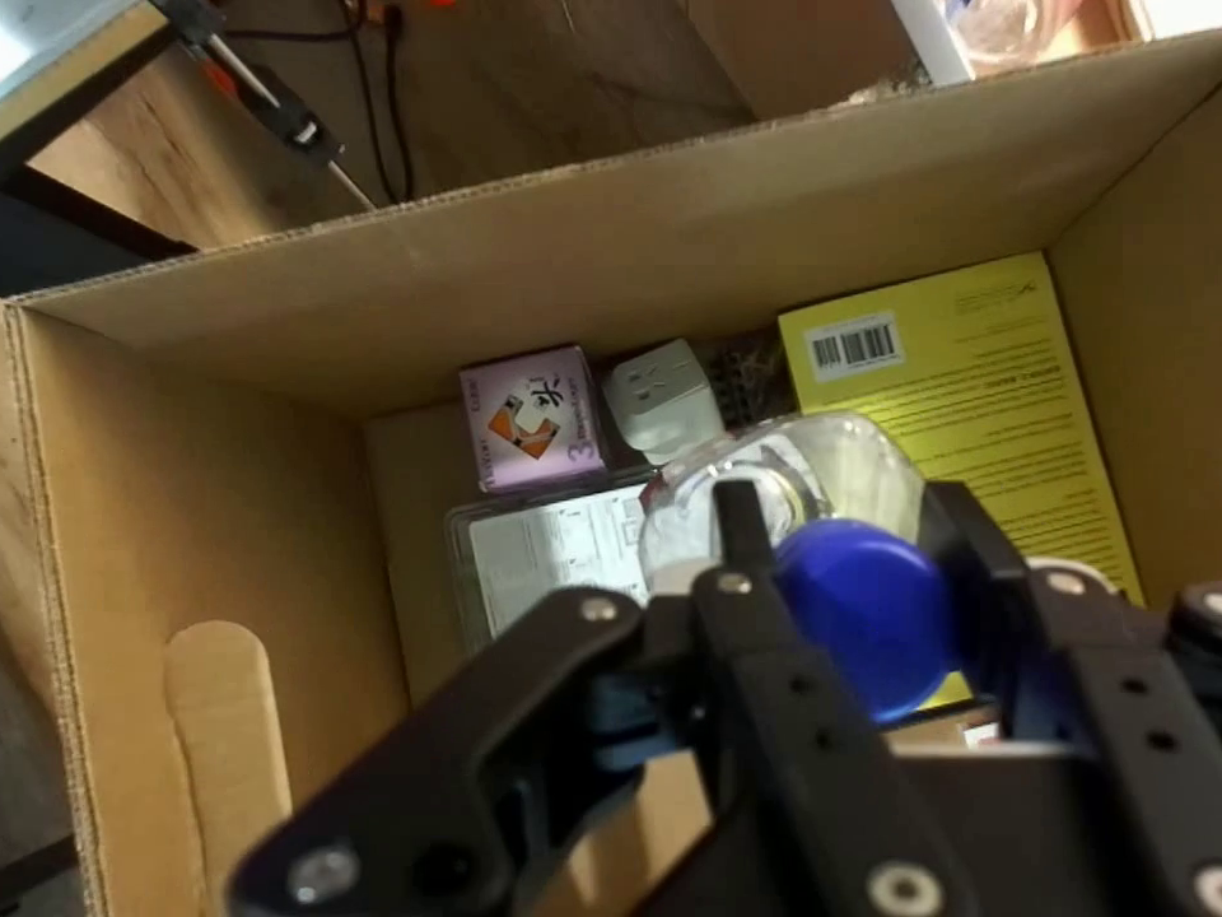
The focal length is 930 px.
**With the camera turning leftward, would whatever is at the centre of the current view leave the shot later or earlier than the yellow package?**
later

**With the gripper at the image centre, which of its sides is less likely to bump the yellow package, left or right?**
left

